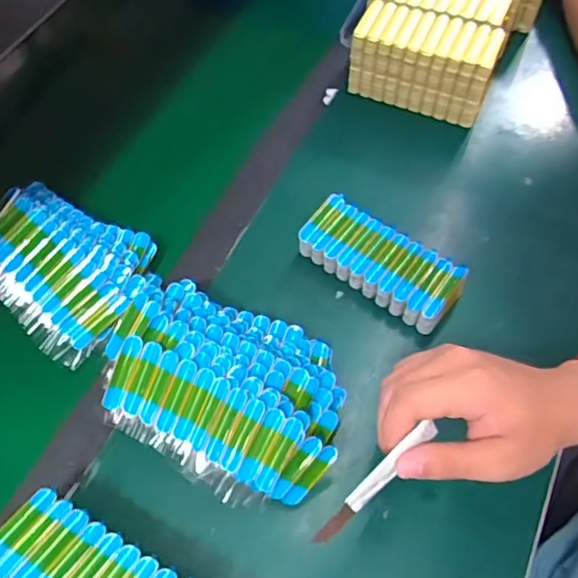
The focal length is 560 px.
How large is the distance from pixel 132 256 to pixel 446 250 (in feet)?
1.155

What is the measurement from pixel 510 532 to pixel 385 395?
0.191 metres

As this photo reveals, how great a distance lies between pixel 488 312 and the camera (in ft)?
2.063

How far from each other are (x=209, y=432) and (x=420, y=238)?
34.9cm

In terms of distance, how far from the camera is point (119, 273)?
51.2 centimetres

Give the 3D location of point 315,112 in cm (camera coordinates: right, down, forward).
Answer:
(3.2, -21.8, 69.4)

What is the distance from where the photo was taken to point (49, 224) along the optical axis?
0.531 m

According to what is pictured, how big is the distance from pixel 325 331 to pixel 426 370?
0.201 meters

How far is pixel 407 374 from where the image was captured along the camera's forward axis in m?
0.362

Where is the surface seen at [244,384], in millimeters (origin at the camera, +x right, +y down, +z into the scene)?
(-33, 71, 421)

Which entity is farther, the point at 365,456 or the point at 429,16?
the point at 429,16

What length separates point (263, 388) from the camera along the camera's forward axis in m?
0.423

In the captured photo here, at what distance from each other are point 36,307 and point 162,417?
0.555 ft

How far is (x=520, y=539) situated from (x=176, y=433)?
0.283m

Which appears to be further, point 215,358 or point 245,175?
point 245,175

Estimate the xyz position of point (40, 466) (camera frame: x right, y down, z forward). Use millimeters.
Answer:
(-213, 152, 483)

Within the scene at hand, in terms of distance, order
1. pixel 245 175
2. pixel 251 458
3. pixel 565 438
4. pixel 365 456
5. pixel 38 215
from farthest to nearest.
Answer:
1. pixel 245 175
2. pixel 38 215
3. pixel 365 456
4. pixel 251 458
5. pixel 565 438

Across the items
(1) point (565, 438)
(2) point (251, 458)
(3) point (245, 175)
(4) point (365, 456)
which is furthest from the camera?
(3) point (245, 175)

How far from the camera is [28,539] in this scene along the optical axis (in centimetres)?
38.4

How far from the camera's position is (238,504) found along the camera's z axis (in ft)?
1.504

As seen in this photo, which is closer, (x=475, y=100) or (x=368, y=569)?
(x=368, y=569)

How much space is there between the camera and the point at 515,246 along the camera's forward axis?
633mm

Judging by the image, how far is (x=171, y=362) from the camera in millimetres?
434
